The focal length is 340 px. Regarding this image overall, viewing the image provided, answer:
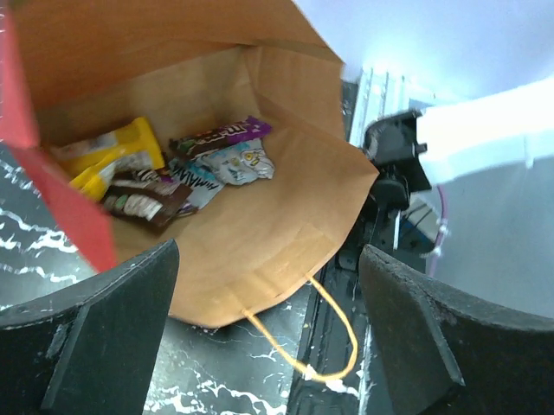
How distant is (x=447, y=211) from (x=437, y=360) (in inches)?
17.97

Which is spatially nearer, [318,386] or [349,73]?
[318,386]

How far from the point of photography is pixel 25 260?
378 mm

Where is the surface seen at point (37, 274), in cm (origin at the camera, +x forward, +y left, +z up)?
(37.3, 25.9, -7.2)

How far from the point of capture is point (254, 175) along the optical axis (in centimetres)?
43.2

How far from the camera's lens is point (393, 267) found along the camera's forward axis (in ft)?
0.36

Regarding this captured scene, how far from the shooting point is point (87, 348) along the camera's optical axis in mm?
79

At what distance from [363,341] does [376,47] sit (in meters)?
0.46

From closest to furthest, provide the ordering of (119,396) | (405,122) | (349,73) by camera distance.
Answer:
(119,396) < (405,122) < (349,73)

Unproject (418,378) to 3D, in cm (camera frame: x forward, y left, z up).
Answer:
(9.0, -3.9, -4.5)

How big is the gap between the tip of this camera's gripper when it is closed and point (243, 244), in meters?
0.25

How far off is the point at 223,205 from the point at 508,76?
0.52 metres

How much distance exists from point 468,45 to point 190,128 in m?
0.45

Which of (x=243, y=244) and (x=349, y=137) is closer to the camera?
(x=243, y=244)

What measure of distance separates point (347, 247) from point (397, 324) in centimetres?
32.7

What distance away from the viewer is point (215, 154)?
0.44 m

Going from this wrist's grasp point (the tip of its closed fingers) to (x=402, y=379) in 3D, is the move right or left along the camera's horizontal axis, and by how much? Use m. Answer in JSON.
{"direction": "right", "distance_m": 0.041}

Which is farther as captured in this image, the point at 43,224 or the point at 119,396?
the point at 43,224

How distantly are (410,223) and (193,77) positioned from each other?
34.3cm

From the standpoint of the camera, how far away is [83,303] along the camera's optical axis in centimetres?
8.1

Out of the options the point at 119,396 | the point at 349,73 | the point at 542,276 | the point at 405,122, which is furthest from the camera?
the point at 349,73

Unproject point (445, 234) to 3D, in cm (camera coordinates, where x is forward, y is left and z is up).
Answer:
(46.2, -23.9, -3.4)

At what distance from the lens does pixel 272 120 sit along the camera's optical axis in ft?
1.49

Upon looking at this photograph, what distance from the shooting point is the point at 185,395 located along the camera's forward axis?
335mm

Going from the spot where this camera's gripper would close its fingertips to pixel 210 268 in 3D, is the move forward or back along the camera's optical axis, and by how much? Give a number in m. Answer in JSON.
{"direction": "forward", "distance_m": 0.222}

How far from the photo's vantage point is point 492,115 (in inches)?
11.83

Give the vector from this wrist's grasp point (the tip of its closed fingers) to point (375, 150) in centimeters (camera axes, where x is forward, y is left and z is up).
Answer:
(20.6, -11.1, 8.2)
